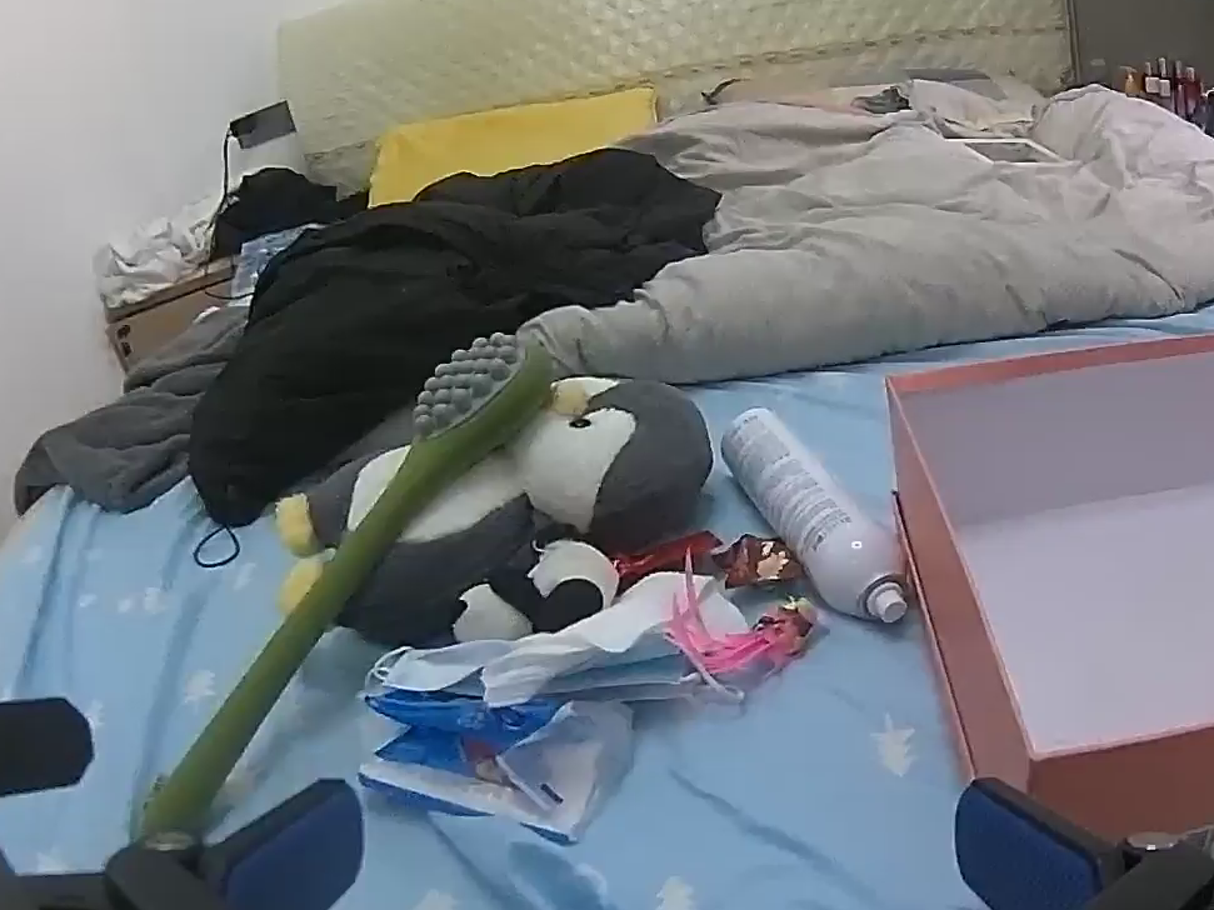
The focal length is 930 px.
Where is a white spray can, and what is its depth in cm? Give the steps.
Pixel: (849, 556)
Edges: (785, 542), (848, 496)
Span in pixels = sqrt((848 - 785)**2 + (542 - 496)**2) = 78 px
Real span ~ 5.1 cm
Distance from the camera = focal length * real span / span in pixels = 930 * 5.1 / 78 = 60.8 cm
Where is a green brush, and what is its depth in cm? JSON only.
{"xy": [481, 399], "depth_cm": 61.7}
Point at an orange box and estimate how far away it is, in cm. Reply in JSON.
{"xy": [1210, 590], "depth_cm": 50.8}
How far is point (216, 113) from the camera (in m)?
1.993
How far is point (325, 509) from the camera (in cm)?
67.0
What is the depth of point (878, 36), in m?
1.789
